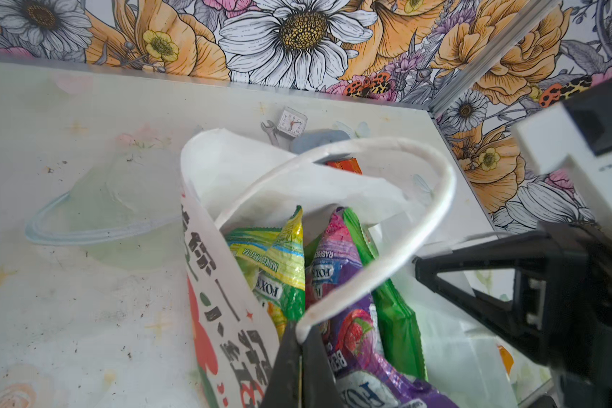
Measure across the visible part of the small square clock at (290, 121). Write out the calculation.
Real size ≈ 5.7 cm
Endpoints: (280, 117), (304, 128)
Size in pixels = √((304 - 280)² + (128 - 117)²) = 26 px
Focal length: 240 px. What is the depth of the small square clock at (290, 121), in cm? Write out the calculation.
Depth = focal length × real size / size in pixels = 240 × 5.7 / 26 = 52.6 cm
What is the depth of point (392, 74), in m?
0.69
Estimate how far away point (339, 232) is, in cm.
18.1
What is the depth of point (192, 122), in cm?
47.0
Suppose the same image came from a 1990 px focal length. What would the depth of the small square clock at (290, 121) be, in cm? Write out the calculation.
Depth = focal length × real size / size in pixels = 1990 × 5.7 / 26 = 436.3 cm
